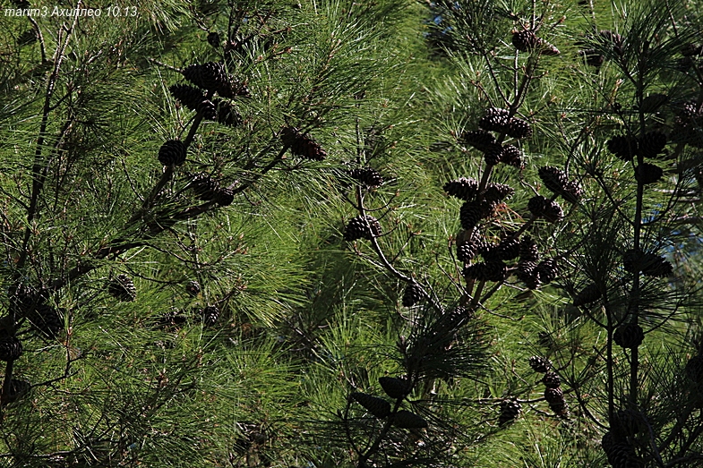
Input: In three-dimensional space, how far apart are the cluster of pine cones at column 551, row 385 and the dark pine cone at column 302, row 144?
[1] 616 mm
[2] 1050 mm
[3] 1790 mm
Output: [1] 616 mm
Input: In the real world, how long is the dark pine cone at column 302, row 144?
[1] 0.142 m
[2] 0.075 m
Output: [2] 0.075 m
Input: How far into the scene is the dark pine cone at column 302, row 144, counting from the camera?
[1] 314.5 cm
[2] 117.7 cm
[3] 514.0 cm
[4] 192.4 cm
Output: [4] 192.4 cm
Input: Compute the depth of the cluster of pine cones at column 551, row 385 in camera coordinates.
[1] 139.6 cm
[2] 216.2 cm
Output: [2] 216.2 cm
